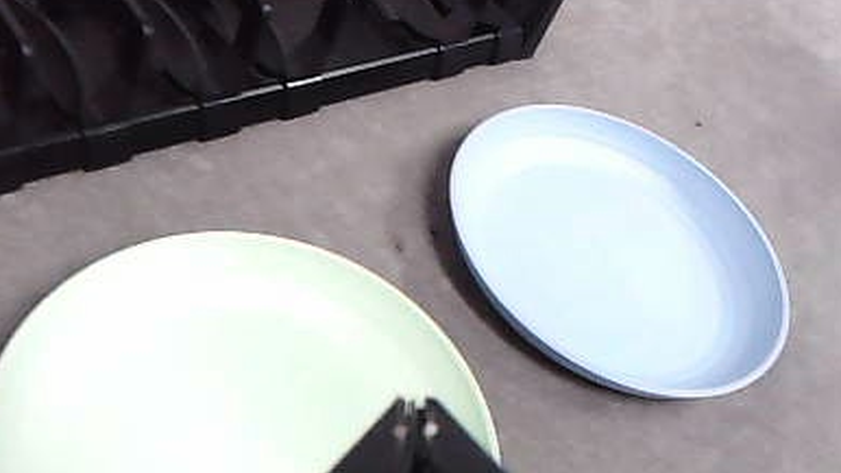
<question>Using clock directions with 12 straight ahead, is the light blue plate at 613,251 nearer 9 o'clock or 3 o'clock for someone in front of the camera facing it?</question>
<answer>9 o'clock</answer>
<question>If you stood opposite the camera facing the lens, which side is the pale green plate at 188,384 on, right or left?</question>
<answer>Right</answer>
